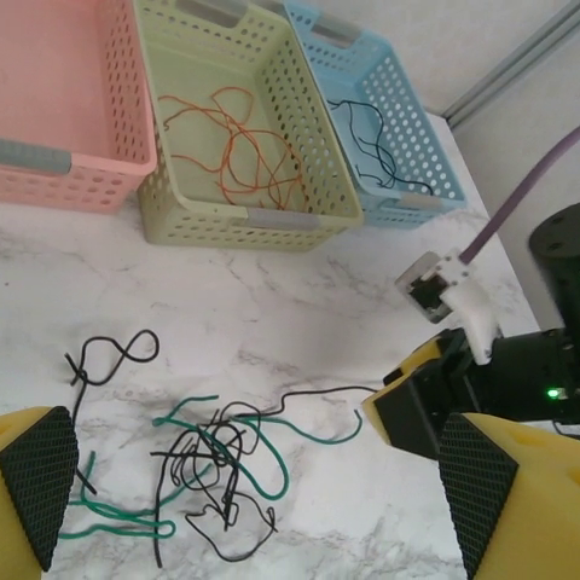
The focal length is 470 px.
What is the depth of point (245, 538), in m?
0.361
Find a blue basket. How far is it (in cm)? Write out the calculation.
Location: (357, 67)
Endpoints: (344, 23), (421, 224)
Apparent size = √((421 − 344)² + (224 − 23)²) = 215 px
True size ≈ 29.8 cm
Distance from the camera = focal length × true size / apparent size = 470 × 29.8 / 215 = 65.1 cm
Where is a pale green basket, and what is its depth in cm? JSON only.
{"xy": [203, 45], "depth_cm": 55.9}
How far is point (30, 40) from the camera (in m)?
0.452
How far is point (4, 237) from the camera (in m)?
0.362
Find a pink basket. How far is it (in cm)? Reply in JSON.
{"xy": [7, 99], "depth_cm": 41.1}
